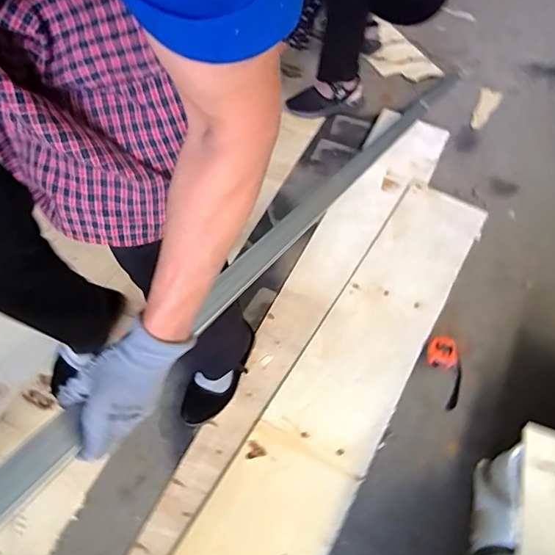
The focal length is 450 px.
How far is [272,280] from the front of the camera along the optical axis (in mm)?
1138

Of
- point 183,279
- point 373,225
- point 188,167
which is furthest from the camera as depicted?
point 373,225

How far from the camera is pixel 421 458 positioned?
2.834 feet

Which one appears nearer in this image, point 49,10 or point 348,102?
point 49,10

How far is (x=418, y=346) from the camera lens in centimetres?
103.5

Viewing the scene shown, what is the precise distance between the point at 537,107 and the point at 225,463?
168.4cm

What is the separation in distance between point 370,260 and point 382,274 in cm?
5.5

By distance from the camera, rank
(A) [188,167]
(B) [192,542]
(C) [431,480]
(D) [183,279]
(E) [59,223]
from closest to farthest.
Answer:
(A) [188,167], (D) [183,279], (E) [59,223], (B) [192,542], (C) [431,480]

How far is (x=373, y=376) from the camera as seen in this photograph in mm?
964

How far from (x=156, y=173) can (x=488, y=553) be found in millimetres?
670

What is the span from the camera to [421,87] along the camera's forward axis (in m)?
1.73

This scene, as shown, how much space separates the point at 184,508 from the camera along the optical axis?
2.614 ft

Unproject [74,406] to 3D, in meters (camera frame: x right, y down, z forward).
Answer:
(-0.205, 0.131, 0.451)

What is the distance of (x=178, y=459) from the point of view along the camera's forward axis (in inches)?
33.51

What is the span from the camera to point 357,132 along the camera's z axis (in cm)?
151.3

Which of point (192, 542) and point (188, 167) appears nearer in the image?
point (188, 167)

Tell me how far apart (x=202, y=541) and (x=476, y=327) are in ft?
2.50

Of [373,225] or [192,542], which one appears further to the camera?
[373,225]

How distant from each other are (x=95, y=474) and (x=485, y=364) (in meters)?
0.85

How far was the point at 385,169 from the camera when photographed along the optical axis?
1.39 m

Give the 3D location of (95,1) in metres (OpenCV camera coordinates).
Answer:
(-0.152, -0.230, 0.399)

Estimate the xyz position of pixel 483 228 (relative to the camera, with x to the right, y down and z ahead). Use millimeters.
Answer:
(577, -134, 1286)

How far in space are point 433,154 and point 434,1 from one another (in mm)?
431
